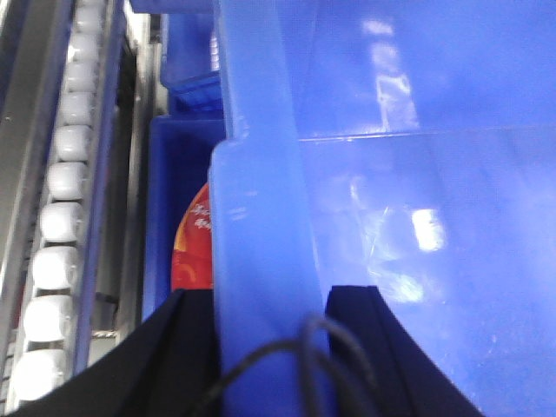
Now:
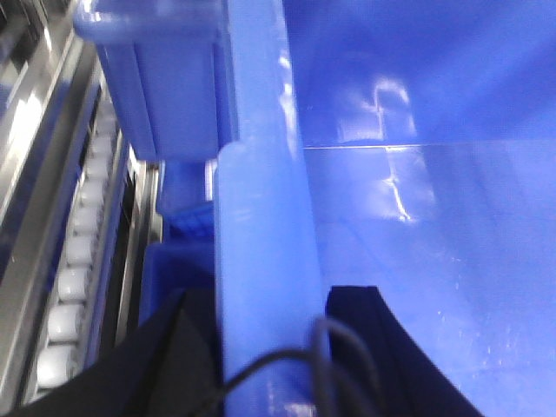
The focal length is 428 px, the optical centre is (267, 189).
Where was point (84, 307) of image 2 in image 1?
[86, 166]
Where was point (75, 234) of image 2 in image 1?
[70, 90]
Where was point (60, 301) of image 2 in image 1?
[60, 159]
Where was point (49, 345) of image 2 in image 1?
[53, 201]
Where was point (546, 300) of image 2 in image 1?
out of view
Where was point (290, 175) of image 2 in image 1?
moved
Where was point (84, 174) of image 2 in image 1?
[75, 26]
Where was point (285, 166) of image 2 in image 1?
moved
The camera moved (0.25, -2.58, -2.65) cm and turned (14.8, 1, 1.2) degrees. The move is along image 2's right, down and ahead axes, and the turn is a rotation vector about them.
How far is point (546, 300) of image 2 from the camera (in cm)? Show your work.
In image 1: out of view, so can't triangulate
Depth ≈ 28.2 cm
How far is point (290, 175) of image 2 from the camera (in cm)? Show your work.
In image 1: it moved, so can't triangulate
Depth ≈ 10.0 cm
